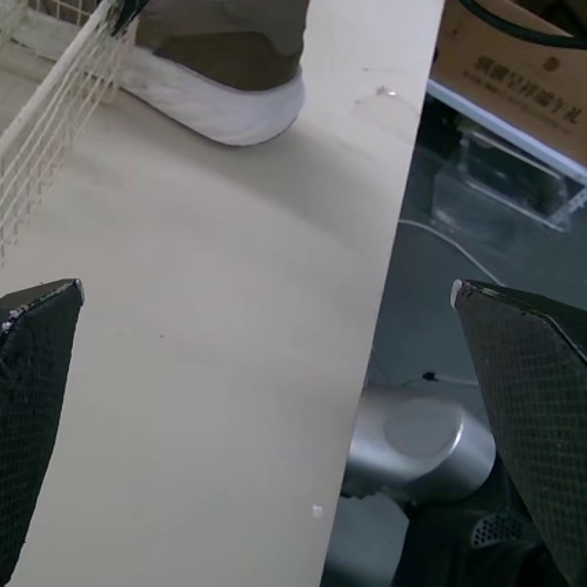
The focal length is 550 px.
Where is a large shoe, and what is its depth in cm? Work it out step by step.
Position in the image: (221, 33)
Edge pixels: (136, 40), (302, 51)
Span in pixels = √((302 − 136)² + (51 − 40)²) = 166 px
Actual span ≈ 10.3 cm
Depth = focal length × actual span / span in pixels = 550 × 10.3 / 166 = 34.1 cm
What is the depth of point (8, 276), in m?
0.266
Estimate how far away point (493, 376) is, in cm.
8.9
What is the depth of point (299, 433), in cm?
27.1
